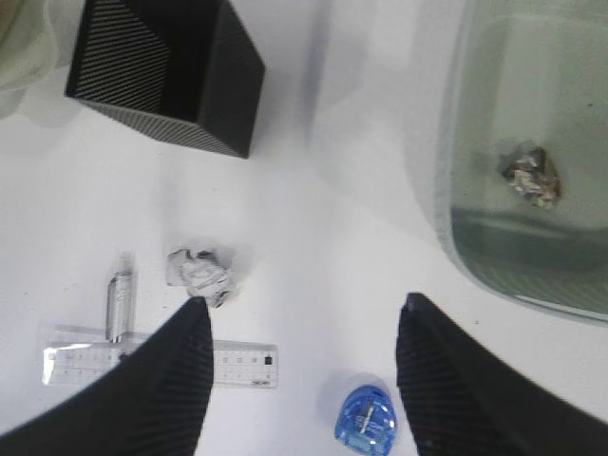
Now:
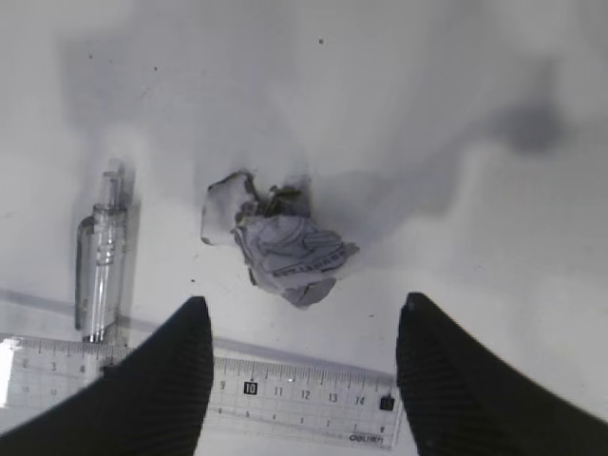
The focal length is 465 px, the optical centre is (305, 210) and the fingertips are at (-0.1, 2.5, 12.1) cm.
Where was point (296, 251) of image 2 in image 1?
[205, 273]
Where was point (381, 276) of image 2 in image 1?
[254, 290]
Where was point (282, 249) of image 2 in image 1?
[198, 274]
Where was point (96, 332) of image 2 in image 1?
[117, 336]
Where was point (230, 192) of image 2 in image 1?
[179, 258]
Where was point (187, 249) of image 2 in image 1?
[161, 291]
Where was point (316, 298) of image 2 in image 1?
[221, 302]
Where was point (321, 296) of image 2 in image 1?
[224, 301]
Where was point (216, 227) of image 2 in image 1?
[173, 276]
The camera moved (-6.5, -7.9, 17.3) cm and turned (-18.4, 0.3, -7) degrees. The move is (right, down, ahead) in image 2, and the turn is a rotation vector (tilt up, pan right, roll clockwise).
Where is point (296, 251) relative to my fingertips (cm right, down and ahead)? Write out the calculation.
Match in image 1: (205, 273)
Lens distortion: small
Without the rotation = (205, 273) rotated by (18.4, -0.3, 7) degrees = (203, 109)
Shift in y = 109 - 251 = -142 px
Pixels from centre = 109 - 210 = -101 px
Depth = (focal length · move down - pixels from centre · move ahead) / shift = (465 · (-7.9) - (-101) · 17.3) / (-142) = (-3673.5 - (-1747.3)) / (-142) = -1926.2 / (-142) = 13.6 cm
Right of the camera = (x - centre x) · depth / focal length = (296 - 305) · 13.6 / 465 = -0.3 cm
Down from the camera = (y - centre y) · depth / focal length = (251 - 210) · 13.6 / 465 = 1.2 cm
Offset = (right, down, depth) - fingertips = (-0.3, 1.2, 13.6) - (-0.1, 2.5, 12.1) = (-0.2, -1.3, 1.5) cm
Between the fingers? no
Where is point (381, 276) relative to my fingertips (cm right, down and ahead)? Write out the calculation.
Match in image 1: (254, 290)
Lens distortion: small
Without the rotation = (254, 290) rotated by (18.4, -0.3, 7) degrees = (251, 133)
Shift in y = 133 - 276 = -143 px
Pixels from centre = 133 - 210 = -77 px
Depth = (focal length · move down - pixels from centre · move ahead) / shift = (465 · (-7.9) - (-77) · 17.3) / (-143) = (-3673.5 - (-1332.1)) / (-143) = -2341.4 / (-143) = 16.4 cm
Right of the camera = (x - centre x) · depth / focal length = (381 - 305) · 16.4 / 465 = 2.7 cm
Down from the camera = (y - centre y) · depth / focal length = (276 - 210) · 16.4 / 465 = 2.3 cm
Offset = (right, down, depth) - fingertips = (2.7, 2.3, 16.4) - (-0.1, 2.5, 12.1) = (2.8, -0.2, 4.3) cm
Between the fingers? no
